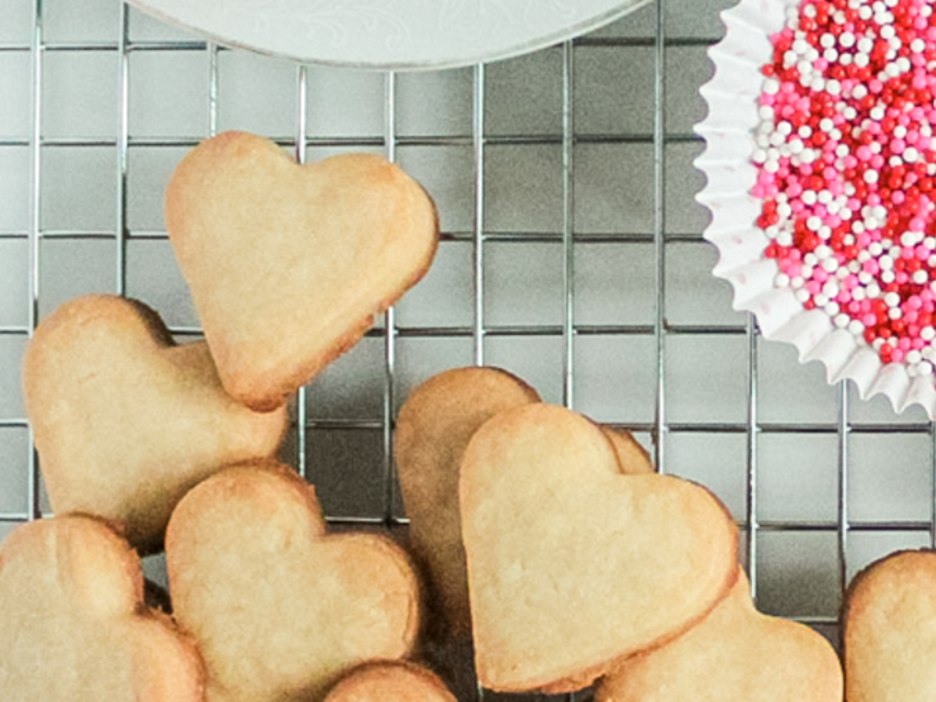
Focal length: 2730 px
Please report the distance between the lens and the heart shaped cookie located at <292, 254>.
345 millimeters
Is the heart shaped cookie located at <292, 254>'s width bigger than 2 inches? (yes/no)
no
